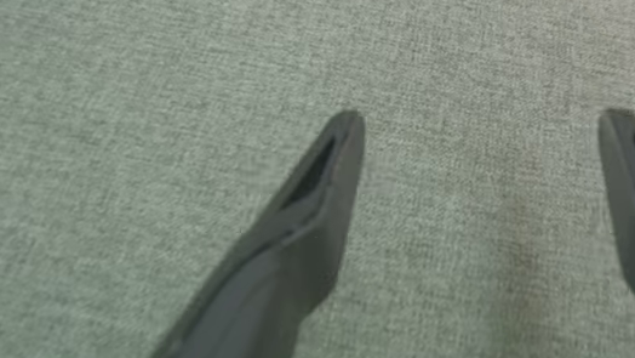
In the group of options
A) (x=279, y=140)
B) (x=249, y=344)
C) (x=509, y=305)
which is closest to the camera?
(x=249, y=344)

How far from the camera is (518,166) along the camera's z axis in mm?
135

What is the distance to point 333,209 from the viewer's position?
0.089 m

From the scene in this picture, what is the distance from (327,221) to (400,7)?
95 millimetres

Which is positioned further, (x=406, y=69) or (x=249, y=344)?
(x=406, y=69)

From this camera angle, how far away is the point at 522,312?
0.394ft

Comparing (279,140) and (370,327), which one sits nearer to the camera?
(370,327)

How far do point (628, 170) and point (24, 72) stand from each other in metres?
0.140

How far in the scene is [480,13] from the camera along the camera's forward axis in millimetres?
159

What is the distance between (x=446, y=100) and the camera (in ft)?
0.477

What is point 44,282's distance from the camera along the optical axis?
13.3cm

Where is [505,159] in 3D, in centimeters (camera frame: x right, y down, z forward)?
(4.4, -0.4, 13.6)

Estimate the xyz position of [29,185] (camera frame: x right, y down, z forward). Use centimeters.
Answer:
(-6.0, 0.1, 14.3)

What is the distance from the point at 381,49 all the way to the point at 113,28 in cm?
6.8

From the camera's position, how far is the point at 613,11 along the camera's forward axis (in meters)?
0.157

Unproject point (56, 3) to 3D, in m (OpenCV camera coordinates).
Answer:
(-0.067, -0.046, 0.168)

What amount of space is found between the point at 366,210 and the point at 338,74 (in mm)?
38

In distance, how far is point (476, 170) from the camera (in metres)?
0.136

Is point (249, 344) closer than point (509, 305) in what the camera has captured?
Yes

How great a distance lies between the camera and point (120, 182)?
0.464 ft

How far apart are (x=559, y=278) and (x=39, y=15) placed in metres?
0.145

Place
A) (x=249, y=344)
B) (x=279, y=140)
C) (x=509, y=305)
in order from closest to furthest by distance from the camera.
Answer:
(x=249, y=344), (x=509, y=305), (x=279, y=140)

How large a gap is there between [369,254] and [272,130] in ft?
0.126
